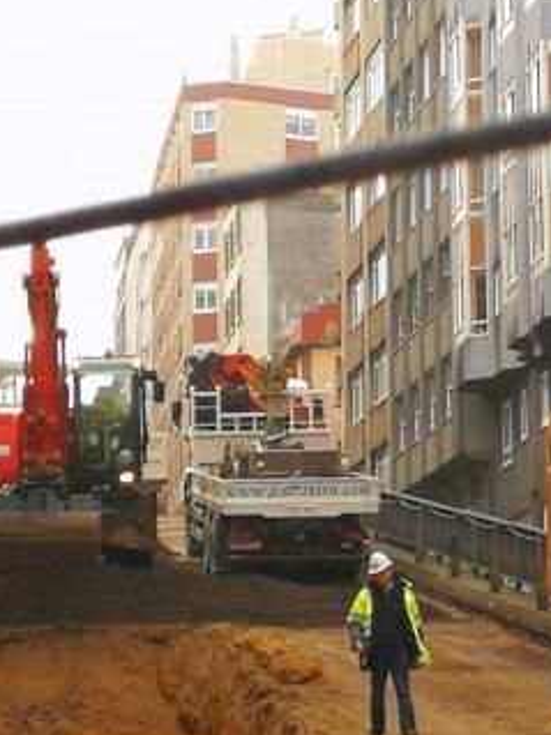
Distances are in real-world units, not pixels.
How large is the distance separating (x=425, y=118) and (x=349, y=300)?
15.5m

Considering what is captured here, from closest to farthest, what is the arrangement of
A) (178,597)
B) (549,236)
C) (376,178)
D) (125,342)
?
(376,178) → (178,597) → (549,236) → (125,342)

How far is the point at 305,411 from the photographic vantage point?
57606 mm

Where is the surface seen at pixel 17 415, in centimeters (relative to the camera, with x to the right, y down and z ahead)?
(-396, 74, 4346)

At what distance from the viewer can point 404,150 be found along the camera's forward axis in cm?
252

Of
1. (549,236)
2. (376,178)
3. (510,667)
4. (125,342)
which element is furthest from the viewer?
(125,342)

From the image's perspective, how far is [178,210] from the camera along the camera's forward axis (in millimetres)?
2818

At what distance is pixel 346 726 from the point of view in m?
30.6

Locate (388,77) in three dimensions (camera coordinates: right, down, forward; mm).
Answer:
(2804, -7219, 69869)

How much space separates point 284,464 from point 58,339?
5766 mm

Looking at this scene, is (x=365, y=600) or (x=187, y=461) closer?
(x=365, y=600)

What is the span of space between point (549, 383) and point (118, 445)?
1286 centimetres

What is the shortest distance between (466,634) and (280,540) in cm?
719

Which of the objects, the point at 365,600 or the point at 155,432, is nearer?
the point at 365,600

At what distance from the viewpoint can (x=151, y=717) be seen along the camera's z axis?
122 ft

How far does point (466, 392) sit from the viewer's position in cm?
6122

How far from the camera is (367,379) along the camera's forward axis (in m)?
75.4

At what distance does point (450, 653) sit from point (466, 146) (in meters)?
34.4

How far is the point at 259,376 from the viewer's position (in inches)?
2177

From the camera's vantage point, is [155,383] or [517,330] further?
[517,330]

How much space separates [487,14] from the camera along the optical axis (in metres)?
58.7

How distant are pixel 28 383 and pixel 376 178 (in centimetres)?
3953

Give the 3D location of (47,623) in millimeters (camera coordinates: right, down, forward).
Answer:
(-3256, 3651, 40564)
